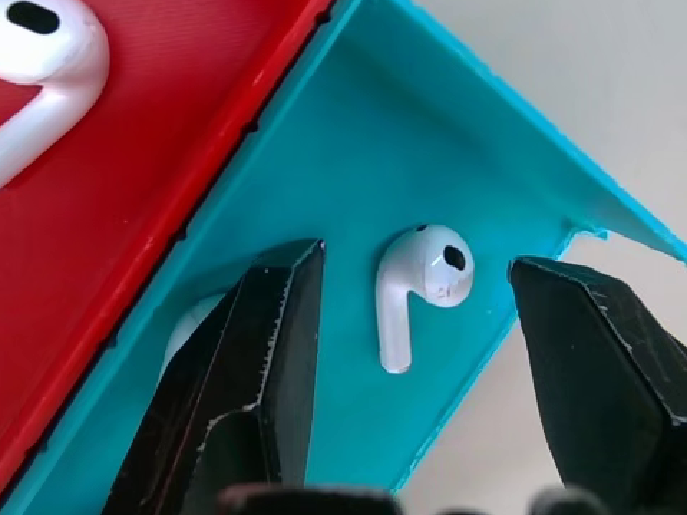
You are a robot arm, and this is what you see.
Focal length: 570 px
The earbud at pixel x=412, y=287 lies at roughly 110 mm from the camera.
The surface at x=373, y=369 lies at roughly 123 mm from the camera.
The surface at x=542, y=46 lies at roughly 112 mm from the camera.
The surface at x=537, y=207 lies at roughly 123 mm from the camera.
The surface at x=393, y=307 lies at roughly 114 mm from the camera.
